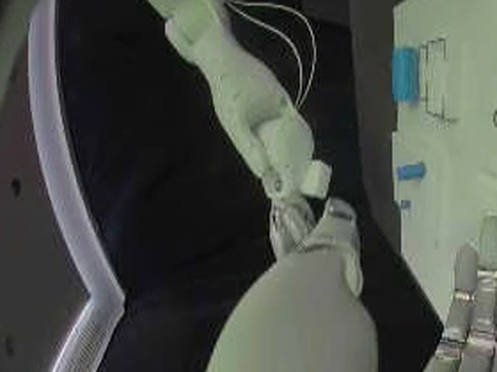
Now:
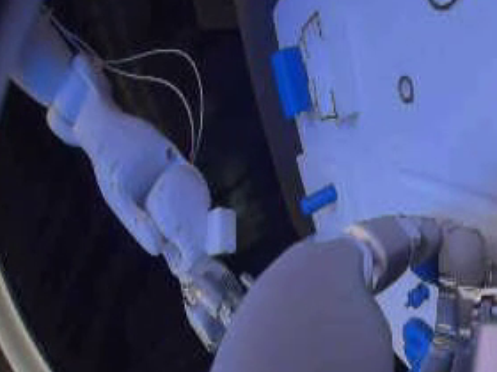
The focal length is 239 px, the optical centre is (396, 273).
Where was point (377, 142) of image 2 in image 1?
[469, 145]
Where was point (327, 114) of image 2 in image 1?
[435, 112]
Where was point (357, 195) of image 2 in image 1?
[444, 178]
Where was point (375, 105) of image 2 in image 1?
[474, 120]
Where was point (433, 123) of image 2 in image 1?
out of view
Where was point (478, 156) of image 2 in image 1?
out of view
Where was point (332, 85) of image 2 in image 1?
[445, 95]
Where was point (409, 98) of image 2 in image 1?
out of view
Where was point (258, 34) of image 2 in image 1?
[370, 18]
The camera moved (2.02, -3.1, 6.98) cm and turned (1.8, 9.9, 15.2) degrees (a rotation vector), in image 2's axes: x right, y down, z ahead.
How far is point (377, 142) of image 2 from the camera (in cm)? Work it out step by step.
Match in image 1: (469, 145)
Lens distortion: too large to triangulate
Estimated depth ≈ 16.4 cm
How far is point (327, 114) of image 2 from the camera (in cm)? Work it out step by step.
Match in image 1: (435, 112)
Lens distortion: too large to triangulate
Estimated depth ≈ 16.9 cm
